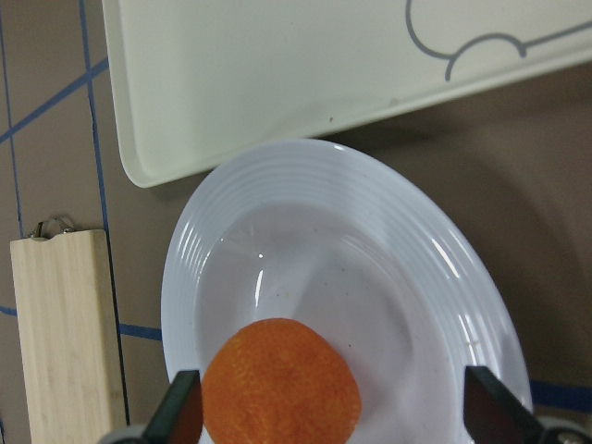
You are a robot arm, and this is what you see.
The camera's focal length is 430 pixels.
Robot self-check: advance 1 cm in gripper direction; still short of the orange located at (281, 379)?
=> Yes.
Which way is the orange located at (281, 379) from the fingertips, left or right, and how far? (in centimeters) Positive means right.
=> -1.9
